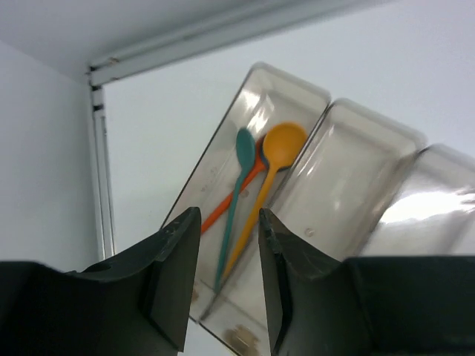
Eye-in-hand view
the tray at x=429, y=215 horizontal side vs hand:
right
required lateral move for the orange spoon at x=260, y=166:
right
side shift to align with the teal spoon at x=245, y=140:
right by 1.2 cm
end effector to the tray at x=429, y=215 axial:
5.9 cm
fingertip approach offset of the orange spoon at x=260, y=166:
11.8 cm
